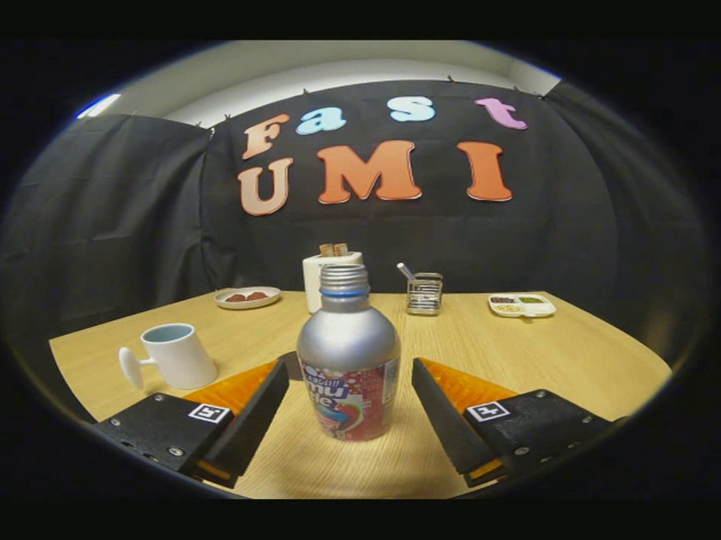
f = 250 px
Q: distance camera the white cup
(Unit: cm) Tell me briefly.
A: 22.1 centimeters or so.
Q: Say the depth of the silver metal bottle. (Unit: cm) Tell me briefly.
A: Somewhere near 14.1 centimeters.
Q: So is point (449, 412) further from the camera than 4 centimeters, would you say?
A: yep
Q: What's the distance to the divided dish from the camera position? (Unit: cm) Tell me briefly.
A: 51.5 centimeters from the camera.
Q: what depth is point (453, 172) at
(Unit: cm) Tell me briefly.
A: Somewhere near 74.5 centimeters.
